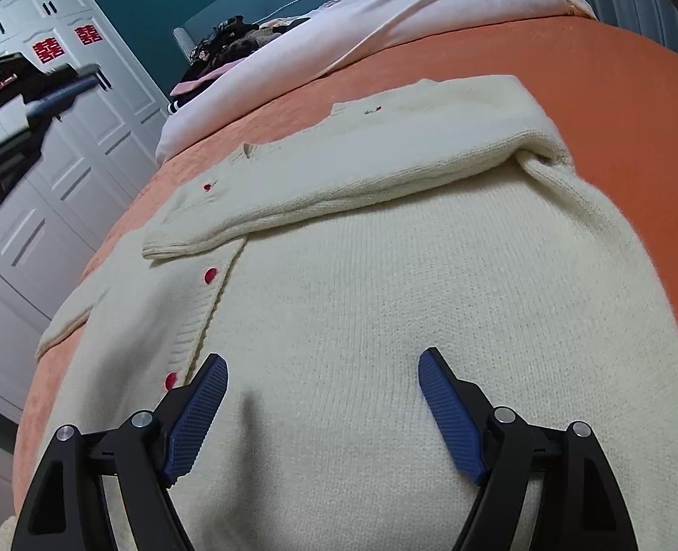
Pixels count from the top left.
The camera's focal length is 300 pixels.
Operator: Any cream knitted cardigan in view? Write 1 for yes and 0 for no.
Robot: 1
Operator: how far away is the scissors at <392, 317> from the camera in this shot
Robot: I don't see any scissors in this image.
